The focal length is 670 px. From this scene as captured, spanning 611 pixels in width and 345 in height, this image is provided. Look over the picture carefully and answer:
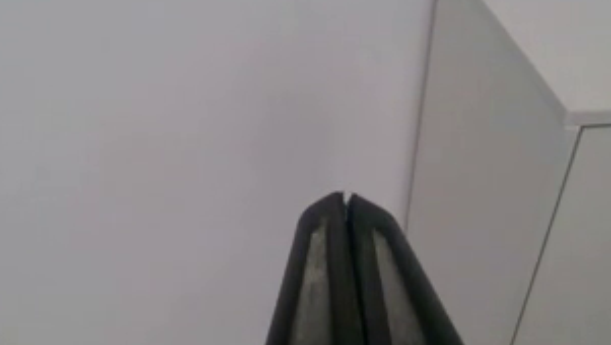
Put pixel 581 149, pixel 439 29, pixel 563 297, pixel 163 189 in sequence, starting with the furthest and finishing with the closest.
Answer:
pixel 163 189
pixel 439 29
pixel 563 297
pixel 581 149

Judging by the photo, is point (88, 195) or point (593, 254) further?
point (88, 195)

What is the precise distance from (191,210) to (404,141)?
249 mm

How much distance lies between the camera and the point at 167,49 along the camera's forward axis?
639 millimetres

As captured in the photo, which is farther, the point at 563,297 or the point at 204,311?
the point at 204,311

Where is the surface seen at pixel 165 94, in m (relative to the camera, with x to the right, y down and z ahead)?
(-0.139, -0.076, 0.665)

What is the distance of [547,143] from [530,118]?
0.094 ft

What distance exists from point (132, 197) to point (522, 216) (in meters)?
0.443

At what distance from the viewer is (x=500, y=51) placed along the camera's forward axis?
47.2cm

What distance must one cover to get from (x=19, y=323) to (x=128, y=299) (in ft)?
0.495

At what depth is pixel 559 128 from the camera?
381 mm

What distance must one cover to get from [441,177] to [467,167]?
82mm

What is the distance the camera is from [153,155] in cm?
70.5

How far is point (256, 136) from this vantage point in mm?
704

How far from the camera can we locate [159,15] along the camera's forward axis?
0.618m

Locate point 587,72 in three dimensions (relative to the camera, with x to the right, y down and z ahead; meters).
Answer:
(0.164, -0.058, 0.398)

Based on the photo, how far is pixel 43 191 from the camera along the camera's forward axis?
28.21 inches

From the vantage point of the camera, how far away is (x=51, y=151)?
2.260 ft

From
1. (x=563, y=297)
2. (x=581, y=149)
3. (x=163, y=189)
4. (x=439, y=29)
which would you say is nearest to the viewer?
(x=581, y=149)

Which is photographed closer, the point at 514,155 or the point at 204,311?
the point at 514,155

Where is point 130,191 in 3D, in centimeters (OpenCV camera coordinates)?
(-19.2, 2.2, 72.8)

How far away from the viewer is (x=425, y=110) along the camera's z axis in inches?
26.79

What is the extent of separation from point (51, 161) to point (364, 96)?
0.332 metres
